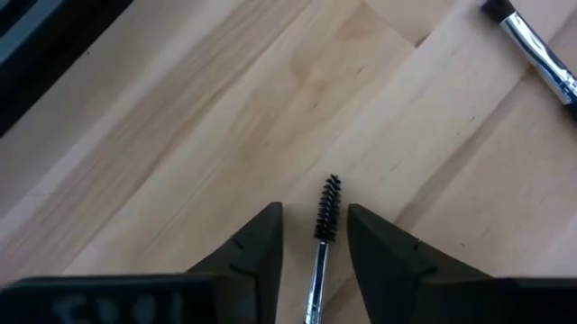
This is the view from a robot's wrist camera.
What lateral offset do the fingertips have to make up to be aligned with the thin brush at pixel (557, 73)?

Right 7.8 centimeters.

